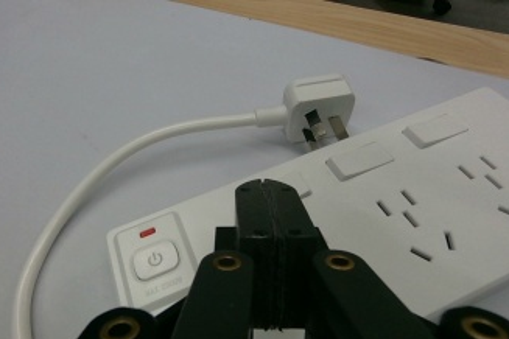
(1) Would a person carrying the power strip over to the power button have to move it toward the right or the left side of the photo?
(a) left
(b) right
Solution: (a) left
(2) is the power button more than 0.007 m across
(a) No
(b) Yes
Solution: (b) Yes
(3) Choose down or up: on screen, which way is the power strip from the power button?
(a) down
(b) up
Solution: (b) up
